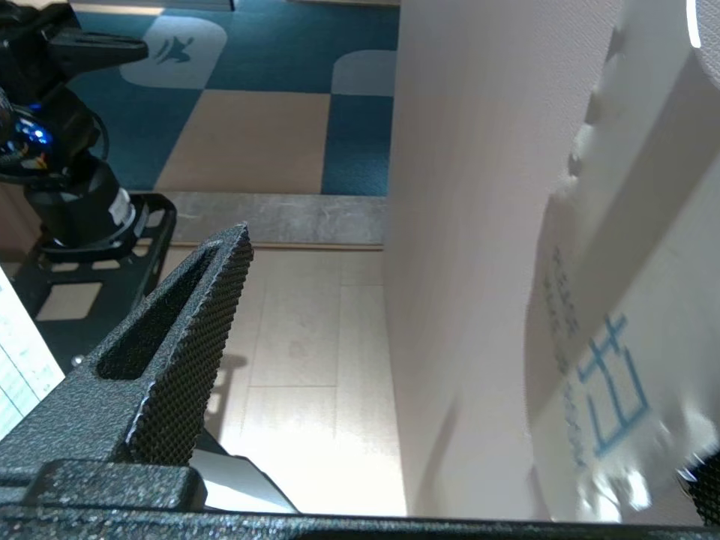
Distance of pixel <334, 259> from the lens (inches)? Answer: roughly 55.7 in
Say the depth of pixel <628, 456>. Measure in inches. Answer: roughly 4.0 in
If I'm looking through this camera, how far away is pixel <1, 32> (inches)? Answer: roughly 16.0 in
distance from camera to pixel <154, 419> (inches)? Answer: roughly 2.9 in
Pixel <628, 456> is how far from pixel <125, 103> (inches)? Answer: roughly 94.8 in
